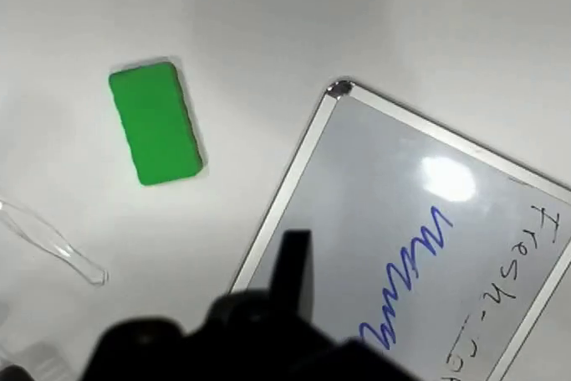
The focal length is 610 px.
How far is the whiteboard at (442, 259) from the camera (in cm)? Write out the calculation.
Physical size ≈ 28.6 cm
Endpoints: (283, 181), (543, 308)
Size in the image = √((543 - 283)² + (308 - 181)²) = 289 px
Depth = focal length · physical size / size in the image = 610 · 28.6 / 289 = 60.4 cm
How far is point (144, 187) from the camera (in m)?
0.567
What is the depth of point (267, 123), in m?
0.559
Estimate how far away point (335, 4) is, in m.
0.539
